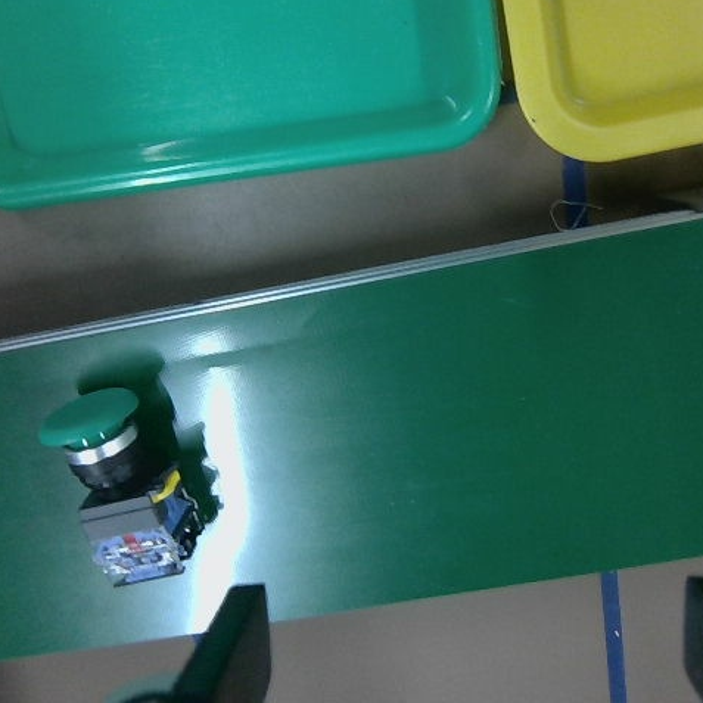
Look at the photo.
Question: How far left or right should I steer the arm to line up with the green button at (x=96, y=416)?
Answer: left by 14.0 centimeters

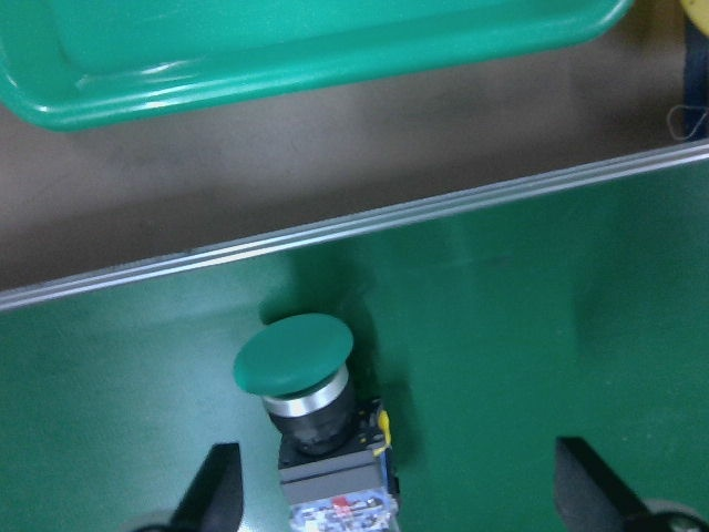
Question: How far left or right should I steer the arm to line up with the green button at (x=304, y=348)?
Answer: left by 2.9 centimeters

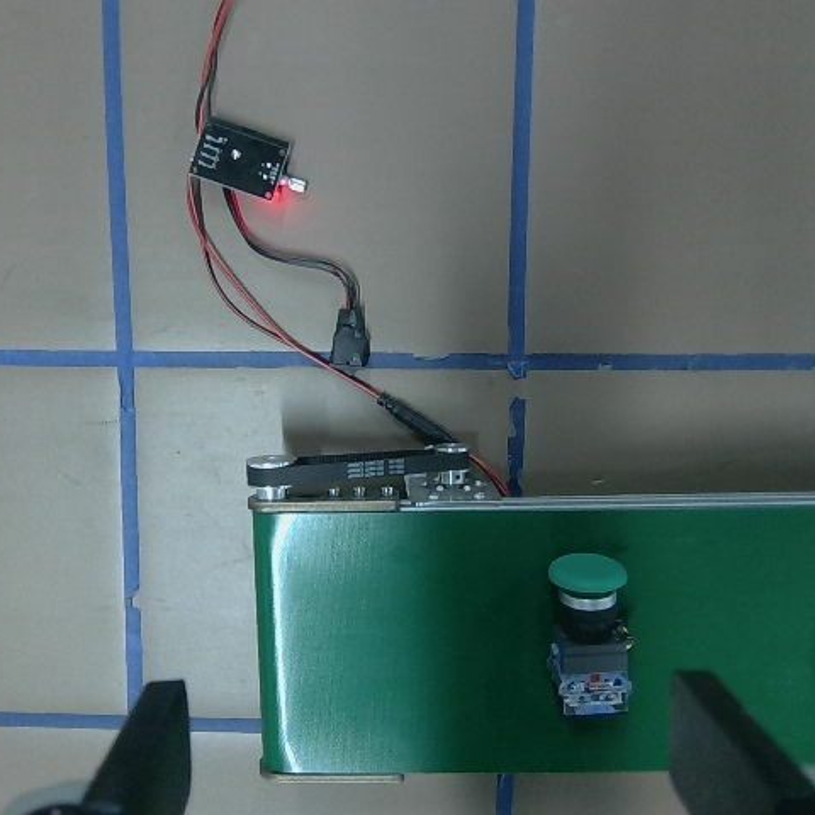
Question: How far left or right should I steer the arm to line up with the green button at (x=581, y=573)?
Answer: right by 9.9 centimeters

